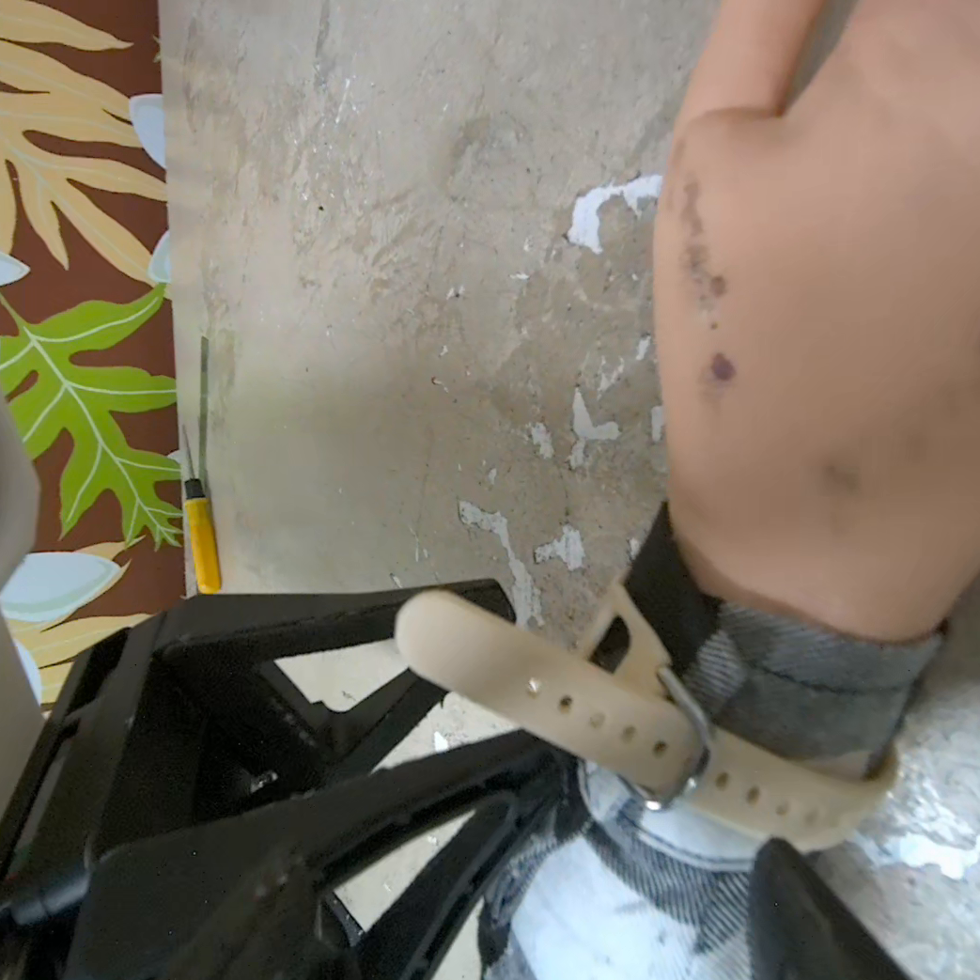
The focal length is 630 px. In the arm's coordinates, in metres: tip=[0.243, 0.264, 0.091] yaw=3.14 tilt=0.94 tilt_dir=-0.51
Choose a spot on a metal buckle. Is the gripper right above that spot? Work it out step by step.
Metal buckle: pixel (676, 794)
Where the gripper would land: (639, 820)
Error right in the image ≈ 0.010 m
Error up in the image ≈ 0.008 m
Image right, in the arm's axes = (cos(yaw), sin(yaw)) = (cos(3.14), sin(3.14)) = (-1.000, 0.002)
Image up, in the arm's axes = (-sin(yaw), cos(yaw)) = (-0.002, -1.000)
Move = error right · image right + error up · image up = 0.010 · (-1.000, 0.002) + 0.008 · (-0.002, -1.000) = (-0.010, -0.008) m
Goal = tip + move = (0.243, 0.264) + (-0.010, -0.008) = (0.233, 0.256) m
Distance to move = √((-0.010)² + (-0.008)²) = 0.013 m
Lined up (within 0.02 m)? 0.013 < 0.02, so yes
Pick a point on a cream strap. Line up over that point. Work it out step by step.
Cream strap: pixel (607, 716)
Where the gripper would land: (639, 820)
Error right in the image ≈ 0.004 m
Error up in the image ≈ 0.021 m
Image right, in the arm's axes = (cos(yaw), sin(yaw)) = (cos(3.14), sin(3.14)) = (-1.000, 0.002)
Image up, in the arm's axes = (-sin(yaw), cos(yaw)) = (-0.002, -1.000)
Move = error right · image right + error up · image up = 0.004 · (-1.000, 0.002) + 0.021 · (-0.002, -1.000) = (-0.004, -0.021) m
Goal = tip + move = (0.243, 0.264) + (-0.004, -0.021) = (0.239, 0.243) m
Distance to move = √((-0.004)² + (-0.021)²) = 0.021 m
Lined up already (within 0.02 m)? 0.021 ≥ 0.02, so no
